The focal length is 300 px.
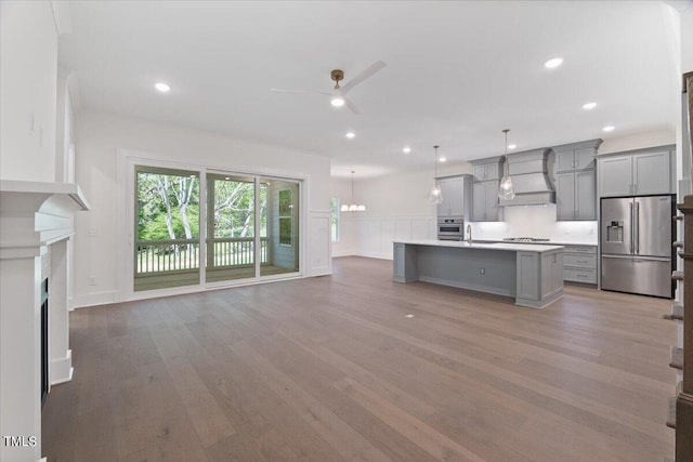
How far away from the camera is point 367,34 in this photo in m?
2.68

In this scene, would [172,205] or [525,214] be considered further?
[525,214]

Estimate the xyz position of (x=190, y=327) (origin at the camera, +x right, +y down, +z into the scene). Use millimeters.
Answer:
(-1872, 1153, 3572)

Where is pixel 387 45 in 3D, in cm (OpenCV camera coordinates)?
(39, -177, 285)

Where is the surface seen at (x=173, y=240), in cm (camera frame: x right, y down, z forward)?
(-311, 18, 538)

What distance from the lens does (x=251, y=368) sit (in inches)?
101

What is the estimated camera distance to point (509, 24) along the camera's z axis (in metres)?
2.53

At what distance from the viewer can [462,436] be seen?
172 cm

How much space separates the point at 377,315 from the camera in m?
4.01

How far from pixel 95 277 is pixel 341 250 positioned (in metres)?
7.68

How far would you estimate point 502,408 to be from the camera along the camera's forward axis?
1974 millimetres

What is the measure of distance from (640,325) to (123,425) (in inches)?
206

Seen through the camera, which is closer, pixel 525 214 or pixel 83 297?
pixel 83 297

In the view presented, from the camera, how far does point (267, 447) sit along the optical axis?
1.65 metres

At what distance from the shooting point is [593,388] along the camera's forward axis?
2209mm

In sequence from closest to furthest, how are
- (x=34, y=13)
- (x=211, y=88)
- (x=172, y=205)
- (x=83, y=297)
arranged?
(x=34, y=13) < (x=211, y=88) < (x=83, y=297) < (x=172, y=205)

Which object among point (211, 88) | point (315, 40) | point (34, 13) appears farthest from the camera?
point (211, 88)

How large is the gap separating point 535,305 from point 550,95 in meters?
2.90

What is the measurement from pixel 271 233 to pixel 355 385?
4983 mm

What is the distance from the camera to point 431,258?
20.5 ft

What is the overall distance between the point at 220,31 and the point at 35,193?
7.36 ft

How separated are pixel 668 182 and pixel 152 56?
25.0ft

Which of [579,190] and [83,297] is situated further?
[579,190]
